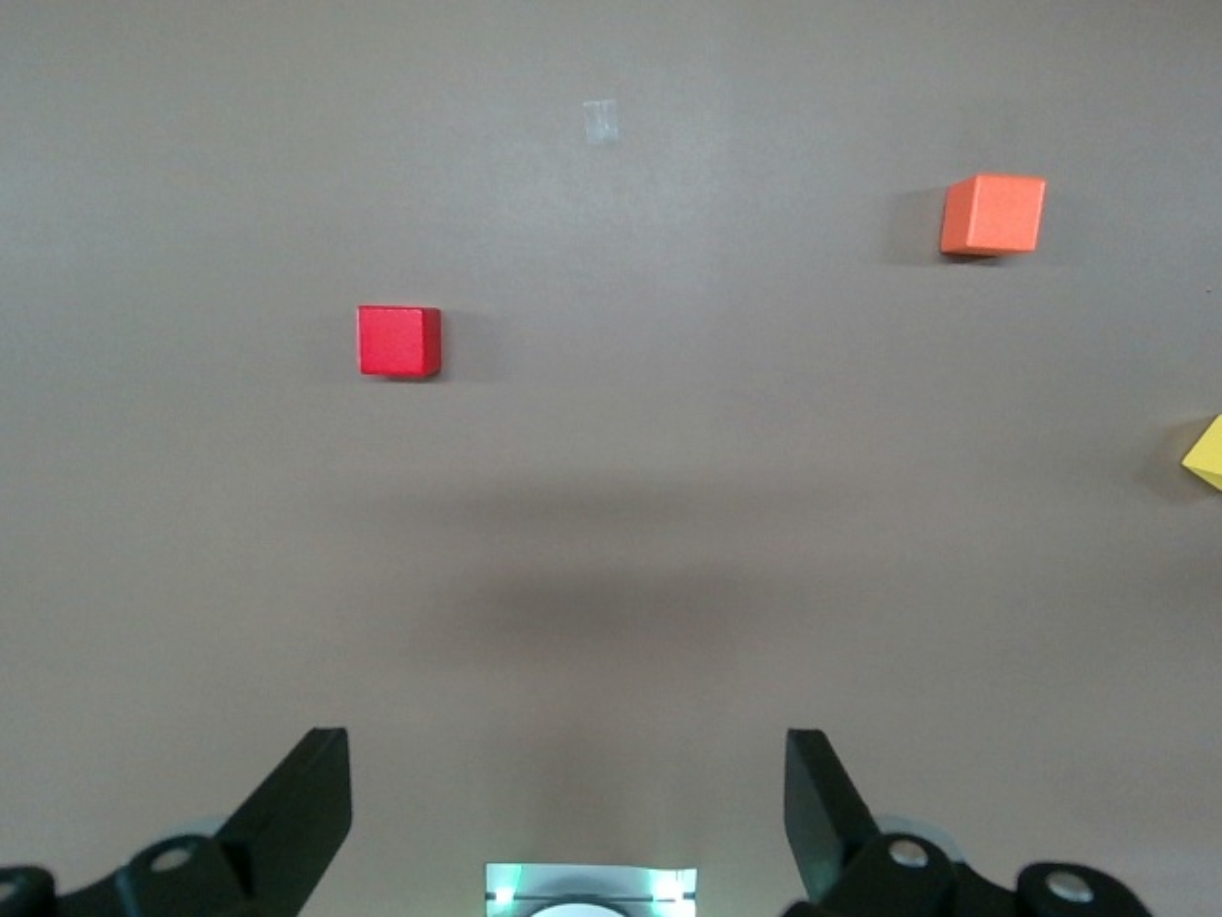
Report the depth value at the orange cube at (x=995, y=211).
(A) 927mm (B) 292mm (C) 164mm (D) 520mm
-> (D)
Looking at the red block at (x=396, y=335), how wide is it?
(A) 59mm (B) 221mm (C) 30mm (D) 114mm
-> (A)
Give me the depth of the red block at (x=396, y=335).
(A) 533mm (B) 821mm (C) 1266mm
-> (A)
